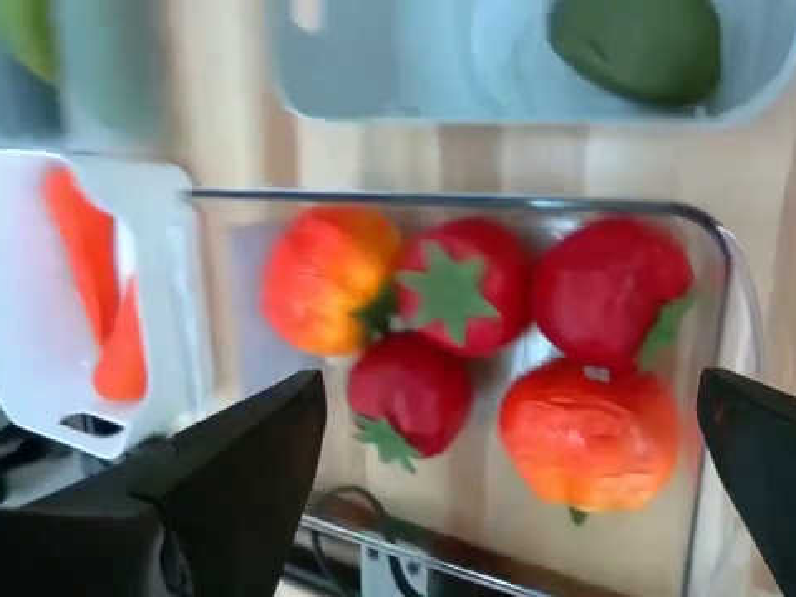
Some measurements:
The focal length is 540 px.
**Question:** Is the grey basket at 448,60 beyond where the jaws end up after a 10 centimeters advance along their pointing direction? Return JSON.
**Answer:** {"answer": true}

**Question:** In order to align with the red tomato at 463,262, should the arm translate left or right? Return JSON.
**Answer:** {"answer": "left"}

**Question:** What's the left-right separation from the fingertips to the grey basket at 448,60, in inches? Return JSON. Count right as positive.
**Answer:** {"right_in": -0.7}

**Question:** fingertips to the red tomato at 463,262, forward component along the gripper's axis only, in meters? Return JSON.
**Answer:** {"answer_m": 0.126}

